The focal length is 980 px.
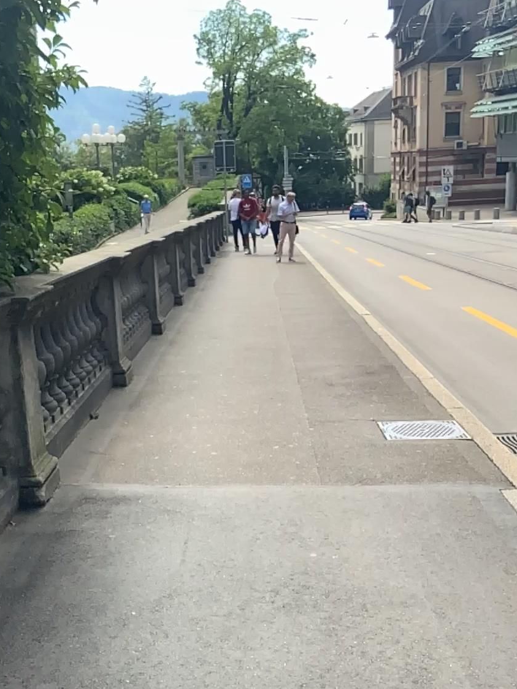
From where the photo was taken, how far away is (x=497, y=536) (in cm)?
428

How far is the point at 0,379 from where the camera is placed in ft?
14.5

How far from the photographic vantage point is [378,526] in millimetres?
4396

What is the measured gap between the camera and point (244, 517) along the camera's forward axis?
4.50 m

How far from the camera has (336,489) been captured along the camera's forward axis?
489cm

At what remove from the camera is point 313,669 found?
10.1 ft

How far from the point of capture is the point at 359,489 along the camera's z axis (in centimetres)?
490

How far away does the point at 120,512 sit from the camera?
4546 mm
